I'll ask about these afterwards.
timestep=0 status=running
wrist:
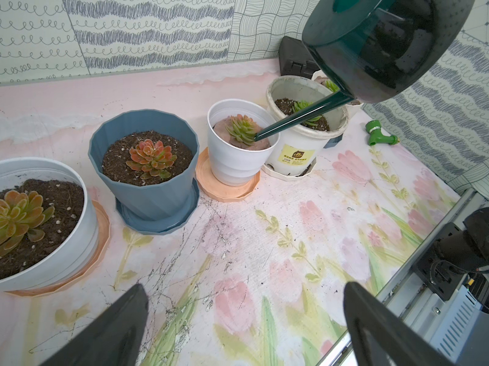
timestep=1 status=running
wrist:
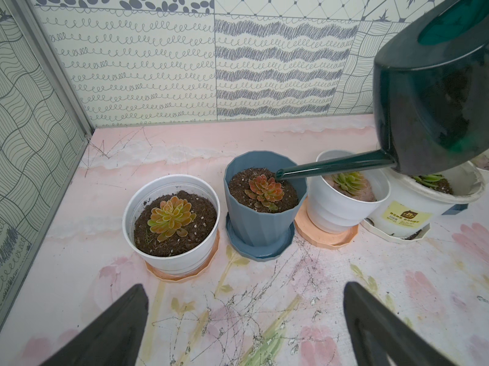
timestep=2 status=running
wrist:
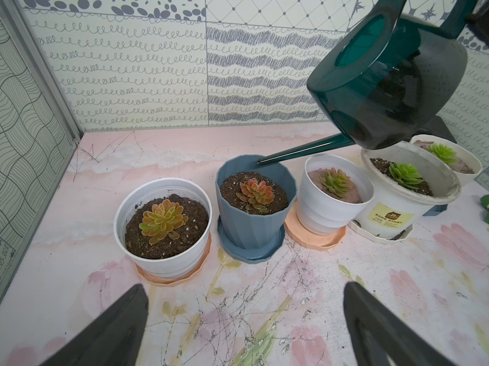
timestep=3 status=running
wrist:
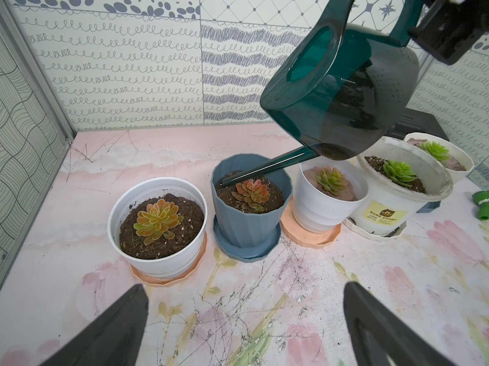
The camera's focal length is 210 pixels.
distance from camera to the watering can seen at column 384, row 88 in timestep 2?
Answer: Measured from the camera, the watering can seen at column 384, row 88 in timestep 2 is 9.6 inches away.
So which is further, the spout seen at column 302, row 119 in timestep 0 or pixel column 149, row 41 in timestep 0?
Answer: Between the spout seen at column 302, row 119 in timestep 0 and pixel column 149, row 41 in timestep 0, the object deeper in the scene is pixel column 149, row 41 in timestep 0.
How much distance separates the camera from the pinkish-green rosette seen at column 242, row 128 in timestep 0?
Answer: The estimated depth of the pinkish-green rosette seen at column 242, row 128 in timestep 0 from the camera is 13.9 inches.
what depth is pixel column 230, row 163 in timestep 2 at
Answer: Pixel column 230, row 163 in timestep 2 has a depth from the camera of 14.8 inches.
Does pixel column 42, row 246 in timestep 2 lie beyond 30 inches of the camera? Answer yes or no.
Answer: no
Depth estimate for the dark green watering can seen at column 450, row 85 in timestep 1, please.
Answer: The dark green watering can seen at column 450, row 85 in timestep 1 has a depth from the camera of 6.8 inches.
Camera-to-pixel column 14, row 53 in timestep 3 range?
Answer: The picture puts pixel column 14, row 53 in timestep 3 at a depth of 17.5 inches.
